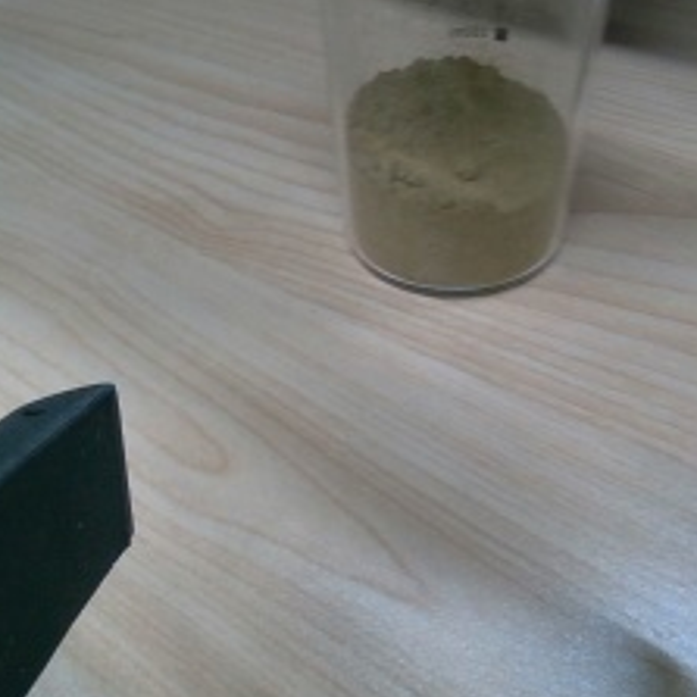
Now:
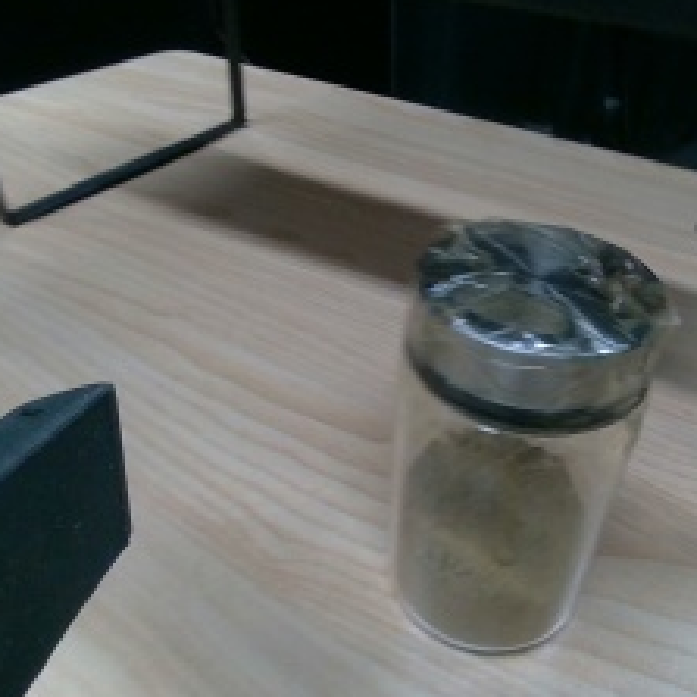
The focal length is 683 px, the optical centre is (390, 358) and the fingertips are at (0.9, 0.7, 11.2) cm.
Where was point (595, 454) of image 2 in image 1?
[570, 61]
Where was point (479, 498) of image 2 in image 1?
[436, 117]
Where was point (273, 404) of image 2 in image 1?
[231, 105]
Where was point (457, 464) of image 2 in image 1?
[404, 86]
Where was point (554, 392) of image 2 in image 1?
out of view
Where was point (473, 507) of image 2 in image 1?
[430, 127]
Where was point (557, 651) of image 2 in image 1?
[534, 293]
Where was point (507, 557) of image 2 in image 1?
[470, 172]
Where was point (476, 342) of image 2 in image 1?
out of view
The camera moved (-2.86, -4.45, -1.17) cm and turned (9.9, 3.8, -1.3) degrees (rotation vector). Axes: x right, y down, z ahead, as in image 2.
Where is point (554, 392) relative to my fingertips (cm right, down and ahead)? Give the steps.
In image 1: out of view, so can't triangulate
Estimated depth ≈ 17.0 cm
Right of the camera = (x - centre x) · depth / focal length = (554 - 390) · 17.0 / 683 = 4.1 cm
Down from the camera = (y - centre y) · depth / focal length = (392 - 358) · 17.0 / 683 = 0.8 cm
Offset = (right, down, depth) - fingertips = (4.1, 0.8, 17.0) - (0.9, 0.7, 11.2) = (3.2, 0.1, 5.8) cm
Is that point where the fingertips would close? no
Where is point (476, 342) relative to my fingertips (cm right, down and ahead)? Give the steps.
In image 1: out of view, so can't triangulate
Estimated depth ≈ 16.6 cm
Right of the camera = (x - centre x) · depth / focal length = (476 - 390) · 16.6 / 683 = 2.1 cm
Down from the camera = (y - centre y) · depth / focal length = (342 - 358) · 16.6 / 683 = -0.4 cm
Offset = (right, down, depth) - fingertips = (2.1, -0.4, 16.6) - (0.9, 0.7, 11.2) = (1.2, -1.1, 5.4) cm
Is that point where the fingertips would close? no
